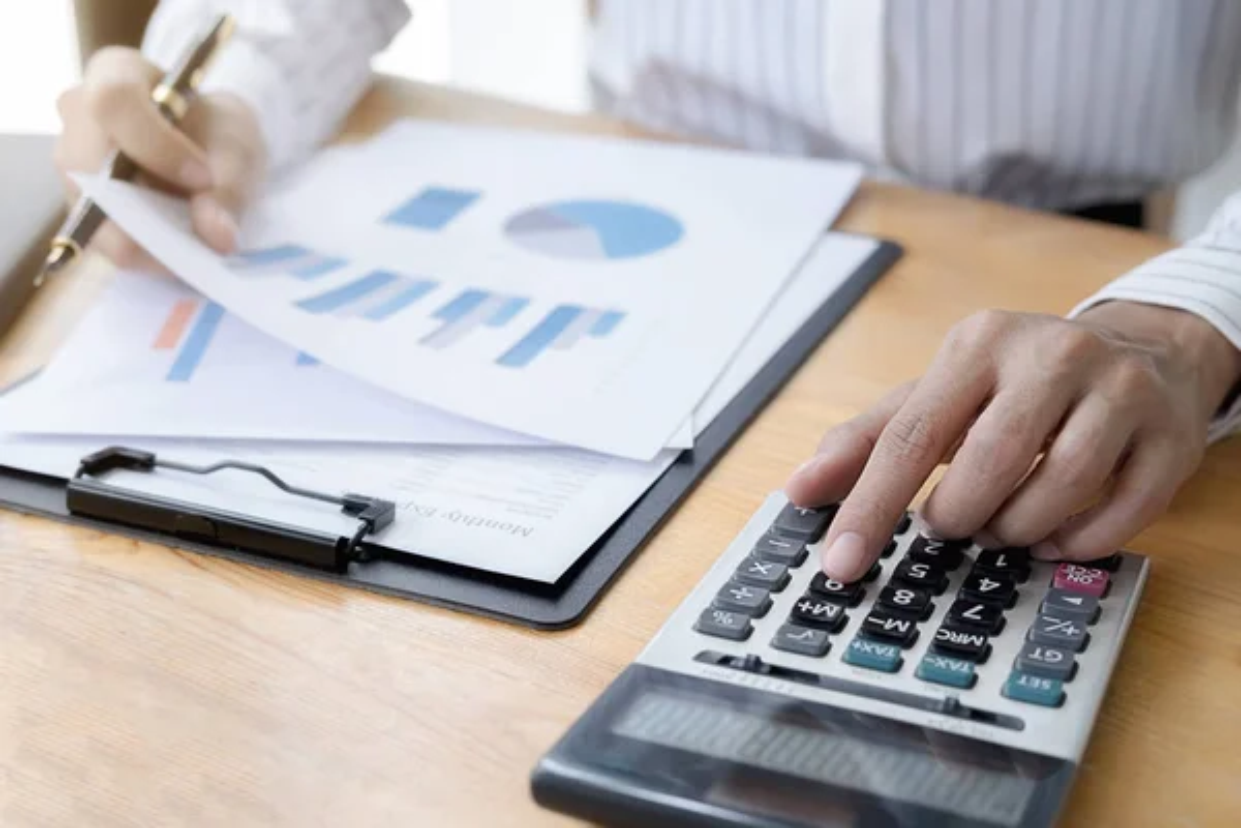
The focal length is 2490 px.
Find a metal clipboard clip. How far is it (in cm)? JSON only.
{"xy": [224, 522], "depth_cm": 88.5}
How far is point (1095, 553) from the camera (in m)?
0.844
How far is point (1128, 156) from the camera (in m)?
1.294
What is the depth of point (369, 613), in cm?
85.1
